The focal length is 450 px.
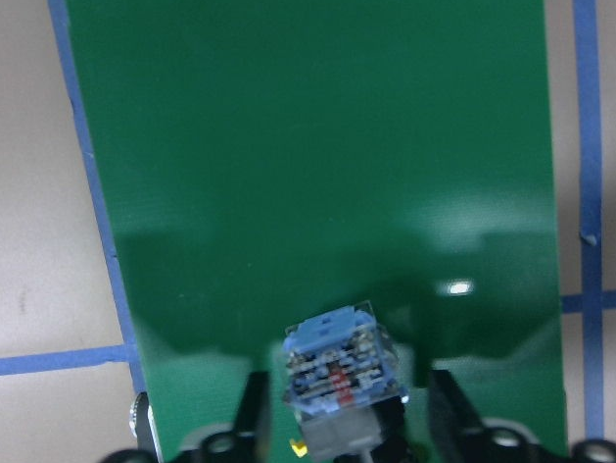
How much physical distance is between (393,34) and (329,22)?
2.1 centimetres

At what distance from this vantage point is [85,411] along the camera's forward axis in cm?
25.4

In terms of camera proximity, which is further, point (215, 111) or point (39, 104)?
point (39, 104)

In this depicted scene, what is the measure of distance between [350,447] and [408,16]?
13.8 cm

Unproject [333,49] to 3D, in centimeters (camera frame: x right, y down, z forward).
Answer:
(0.8, -5.9, 14.7)

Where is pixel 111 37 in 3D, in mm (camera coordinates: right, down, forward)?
(-63, -62, 147)

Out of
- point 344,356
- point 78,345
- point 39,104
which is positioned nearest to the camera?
point 344,356

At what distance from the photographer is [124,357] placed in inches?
9.71

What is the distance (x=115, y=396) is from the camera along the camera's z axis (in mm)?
251

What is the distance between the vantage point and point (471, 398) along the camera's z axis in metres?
0.165

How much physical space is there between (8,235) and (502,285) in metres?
0.238

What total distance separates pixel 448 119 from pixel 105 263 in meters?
0.184

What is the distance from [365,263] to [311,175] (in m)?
0.036

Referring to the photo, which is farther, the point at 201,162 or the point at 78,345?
the point at 78,345

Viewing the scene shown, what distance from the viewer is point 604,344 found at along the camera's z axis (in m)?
0.232

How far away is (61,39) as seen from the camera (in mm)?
218

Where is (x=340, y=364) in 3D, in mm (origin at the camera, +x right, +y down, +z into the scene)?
(10, 42, 144)

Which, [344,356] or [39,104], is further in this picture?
[39,104]

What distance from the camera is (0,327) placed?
247 millimetres

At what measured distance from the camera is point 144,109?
152 mm

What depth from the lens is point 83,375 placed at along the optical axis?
0.250m

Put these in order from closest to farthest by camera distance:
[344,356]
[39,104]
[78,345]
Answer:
[344,356]
[39,104]
[78,345]

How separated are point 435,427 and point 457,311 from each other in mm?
39
